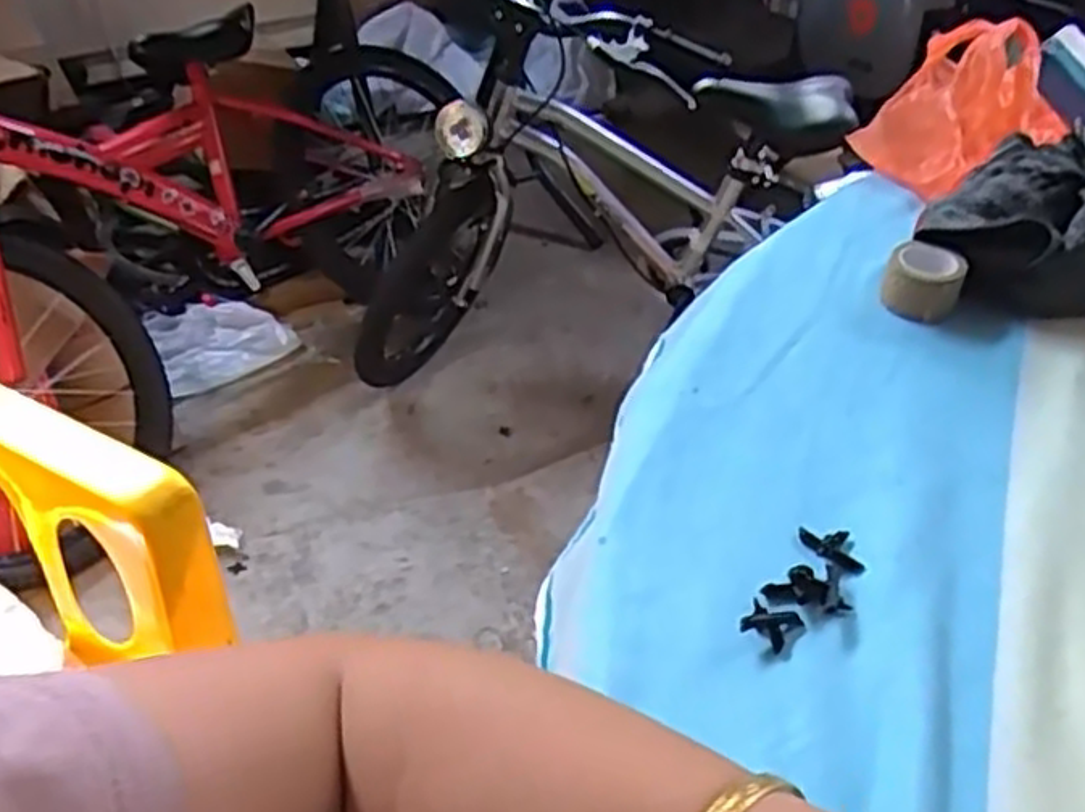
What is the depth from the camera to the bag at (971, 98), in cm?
62.3
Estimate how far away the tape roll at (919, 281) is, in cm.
51.4
